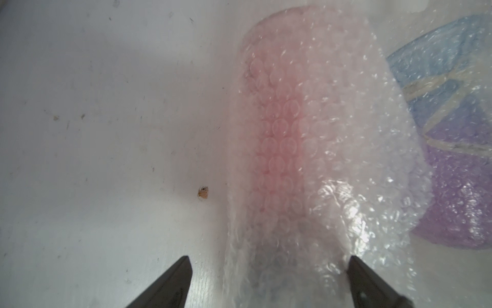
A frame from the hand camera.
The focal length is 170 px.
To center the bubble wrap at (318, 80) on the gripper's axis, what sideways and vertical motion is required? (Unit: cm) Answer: 3.4 cm to the right, then 8.1 cm up
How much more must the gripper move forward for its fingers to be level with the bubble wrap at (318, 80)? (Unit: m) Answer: 0.034 m
